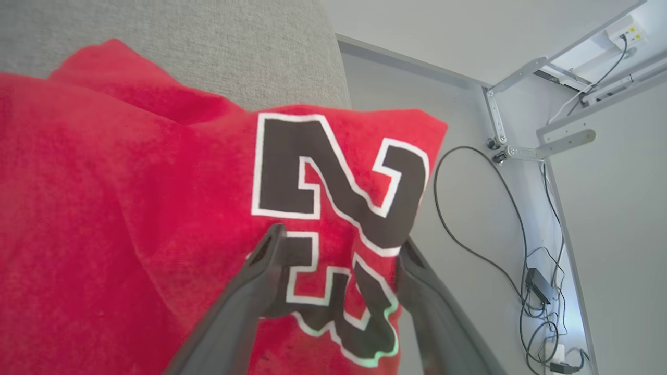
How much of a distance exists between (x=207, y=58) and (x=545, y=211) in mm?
800

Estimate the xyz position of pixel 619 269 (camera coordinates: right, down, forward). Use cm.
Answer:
(60.1, 17.4, 51.1)

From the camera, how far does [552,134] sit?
2.125ft

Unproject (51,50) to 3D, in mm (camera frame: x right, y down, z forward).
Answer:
(-176, -85, 152)

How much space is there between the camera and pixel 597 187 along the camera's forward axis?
0.553 m

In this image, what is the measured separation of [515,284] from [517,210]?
7.08 inches

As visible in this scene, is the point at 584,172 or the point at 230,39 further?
the point at 584,172

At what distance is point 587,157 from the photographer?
577 millimetres

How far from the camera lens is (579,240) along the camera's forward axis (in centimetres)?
56.9

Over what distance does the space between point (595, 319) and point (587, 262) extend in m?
0.122

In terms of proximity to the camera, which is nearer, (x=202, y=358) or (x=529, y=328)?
(x=202, y=358)

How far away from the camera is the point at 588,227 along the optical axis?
1.831ft

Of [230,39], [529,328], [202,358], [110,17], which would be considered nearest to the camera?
[202,358]

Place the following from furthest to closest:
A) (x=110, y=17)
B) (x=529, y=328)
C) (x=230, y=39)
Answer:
(x=529, y=328) > (x=230, y=39) > (x=110, y=17)

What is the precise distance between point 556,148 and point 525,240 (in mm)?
254

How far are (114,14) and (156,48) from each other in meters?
0.038

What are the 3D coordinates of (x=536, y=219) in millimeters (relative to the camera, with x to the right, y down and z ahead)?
(501, 82, 626)

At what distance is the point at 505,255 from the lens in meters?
0.548

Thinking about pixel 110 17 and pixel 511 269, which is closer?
pixel 110 17

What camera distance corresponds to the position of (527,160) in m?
0.698

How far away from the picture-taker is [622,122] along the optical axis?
529mm

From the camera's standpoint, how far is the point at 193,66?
0.197 meters

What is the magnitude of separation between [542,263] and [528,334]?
0.554 feet
